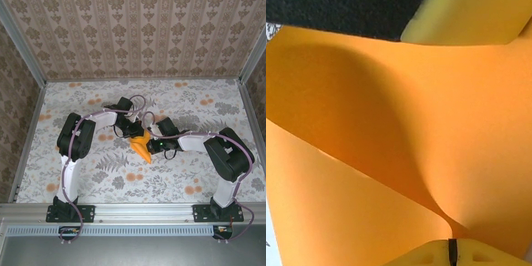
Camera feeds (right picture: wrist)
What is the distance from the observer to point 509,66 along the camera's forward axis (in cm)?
8.7

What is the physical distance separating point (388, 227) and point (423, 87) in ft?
0.130

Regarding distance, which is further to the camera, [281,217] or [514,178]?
[281,217]

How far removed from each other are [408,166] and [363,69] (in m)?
0.032

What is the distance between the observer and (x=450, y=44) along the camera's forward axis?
0.066 metres

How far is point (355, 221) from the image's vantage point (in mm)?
100

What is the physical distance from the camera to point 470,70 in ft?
0.304

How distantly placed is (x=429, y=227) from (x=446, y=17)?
5.9 centimetres

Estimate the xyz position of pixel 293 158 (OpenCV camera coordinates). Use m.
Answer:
(-0.028, 0.007, 0.102)

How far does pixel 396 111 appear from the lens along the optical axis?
0.105 meters

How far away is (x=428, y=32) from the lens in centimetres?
6.1

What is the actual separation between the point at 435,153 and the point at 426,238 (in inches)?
0.91

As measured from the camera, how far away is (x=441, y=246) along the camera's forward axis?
8.5cm

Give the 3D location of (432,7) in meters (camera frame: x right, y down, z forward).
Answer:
(0.006, -0.021, 0.058)

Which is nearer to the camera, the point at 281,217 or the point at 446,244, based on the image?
the point at 446,244

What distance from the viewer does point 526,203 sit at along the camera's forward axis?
3.36 inches

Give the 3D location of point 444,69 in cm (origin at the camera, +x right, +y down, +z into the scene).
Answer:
(1.2, -1.7, 9.7)

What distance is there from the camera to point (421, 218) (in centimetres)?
9.8

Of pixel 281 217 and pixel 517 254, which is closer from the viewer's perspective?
pixel 517 254

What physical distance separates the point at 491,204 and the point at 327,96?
0.184 feet
